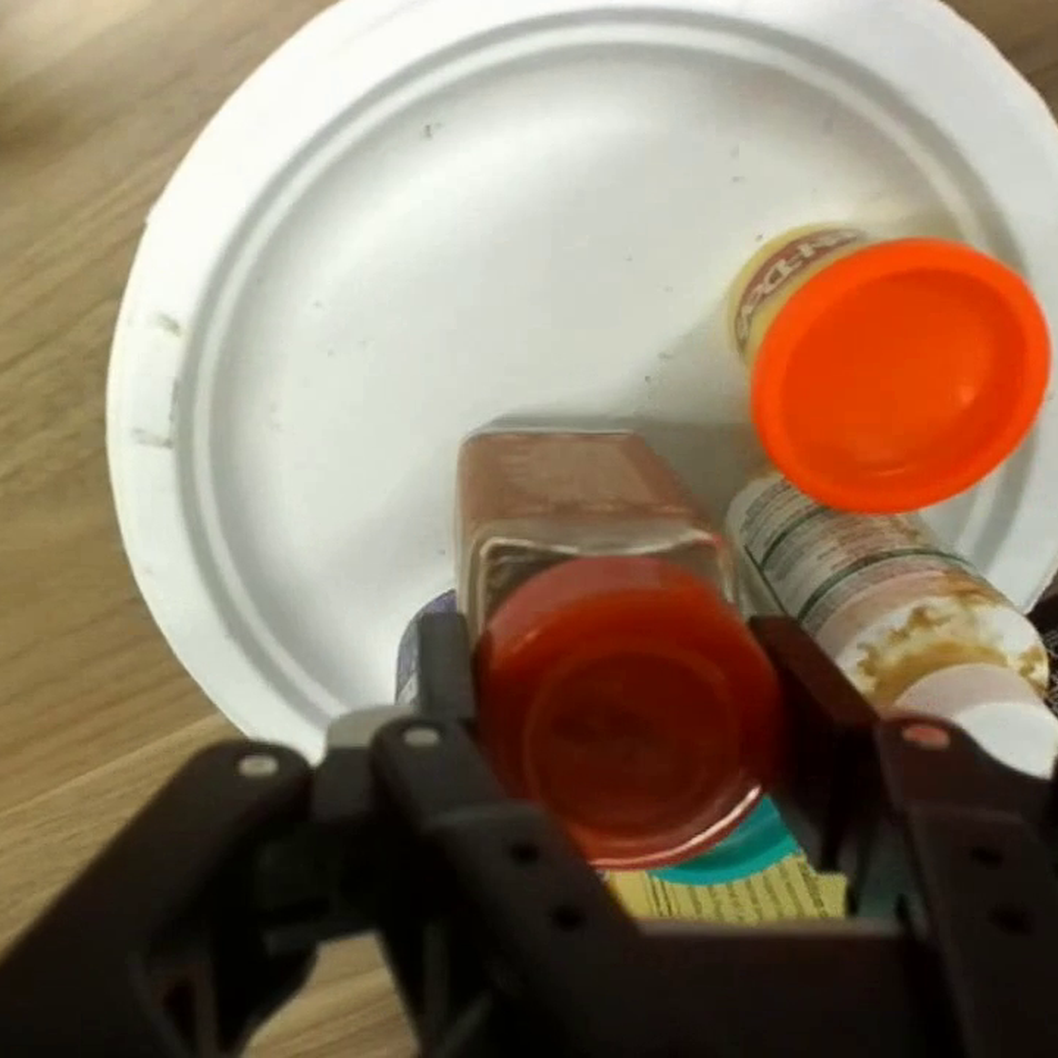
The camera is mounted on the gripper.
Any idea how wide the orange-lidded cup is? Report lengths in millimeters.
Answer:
53 millimetres
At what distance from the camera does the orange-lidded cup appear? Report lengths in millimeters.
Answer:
193 millimetres
